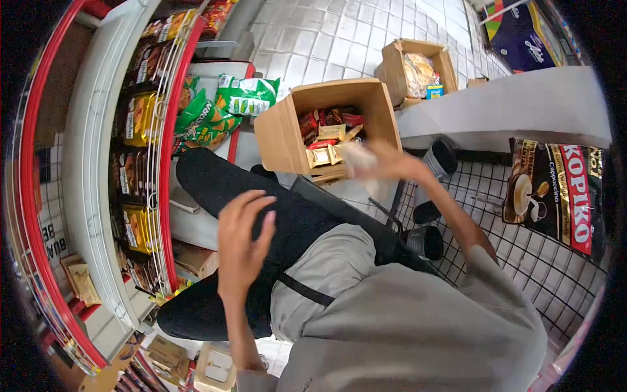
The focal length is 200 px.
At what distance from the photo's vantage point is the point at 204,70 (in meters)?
0.737

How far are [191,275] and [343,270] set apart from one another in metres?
0.752

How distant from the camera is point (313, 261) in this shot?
434 millimetres

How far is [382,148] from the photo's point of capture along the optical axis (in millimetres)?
397

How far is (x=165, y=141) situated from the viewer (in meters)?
0.411

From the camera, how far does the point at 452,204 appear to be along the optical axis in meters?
0.310

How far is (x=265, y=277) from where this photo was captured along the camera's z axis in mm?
490

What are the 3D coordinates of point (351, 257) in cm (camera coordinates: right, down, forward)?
(8.4, 13.5, 41.0)

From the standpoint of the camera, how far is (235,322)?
30.5 cm

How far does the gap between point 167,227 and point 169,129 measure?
278 millimetres

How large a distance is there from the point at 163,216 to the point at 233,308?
0.349 meters

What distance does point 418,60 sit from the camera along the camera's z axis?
696 mm

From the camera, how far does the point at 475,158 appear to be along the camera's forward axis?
48.1 centimetres

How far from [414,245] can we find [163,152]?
2.734 ft

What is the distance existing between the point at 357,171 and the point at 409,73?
65.2 centimetres

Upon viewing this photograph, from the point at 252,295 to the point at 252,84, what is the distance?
75.5cm

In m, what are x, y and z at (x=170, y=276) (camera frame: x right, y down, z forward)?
(-0.456, 0.264, 0.492)

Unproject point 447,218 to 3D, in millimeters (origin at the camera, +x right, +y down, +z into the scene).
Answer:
(272, 48, 334)
